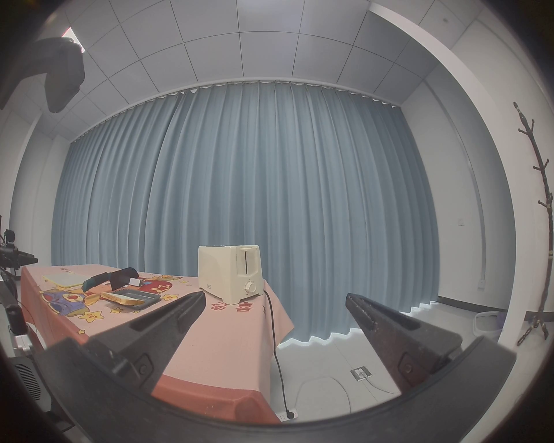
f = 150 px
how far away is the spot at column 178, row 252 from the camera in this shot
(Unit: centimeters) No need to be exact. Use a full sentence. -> In this image, the depth of the spot at column 178, row 252 is roughly 115 centimeters.
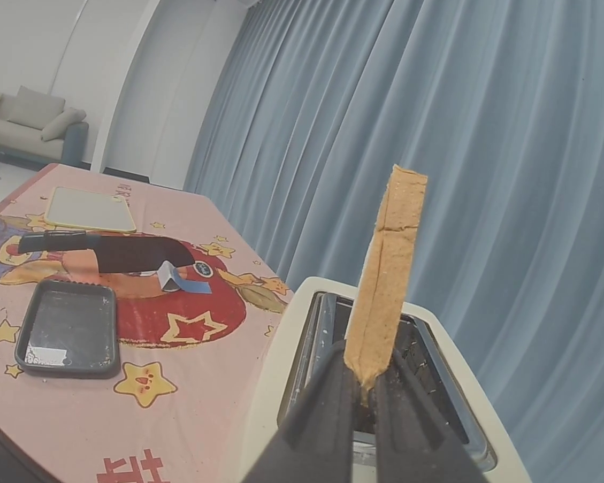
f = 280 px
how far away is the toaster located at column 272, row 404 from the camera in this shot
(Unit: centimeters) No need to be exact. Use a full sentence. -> In this image, the depth of the toaster located at column 272, row 404 is roughly 11 centimeters.
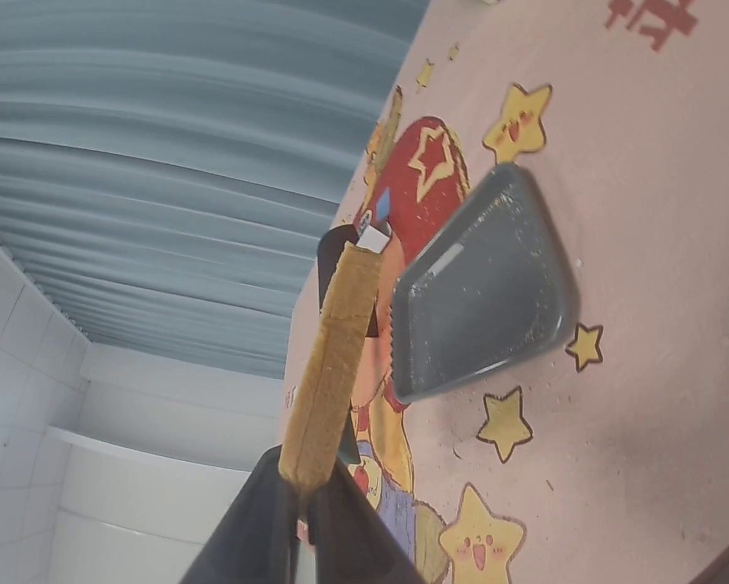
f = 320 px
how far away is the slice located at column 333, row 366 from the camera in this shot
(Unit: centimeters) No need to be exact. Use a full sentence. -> In this image, the depth of the slice located at column 333, row 366 is roughly 8 centimeters.
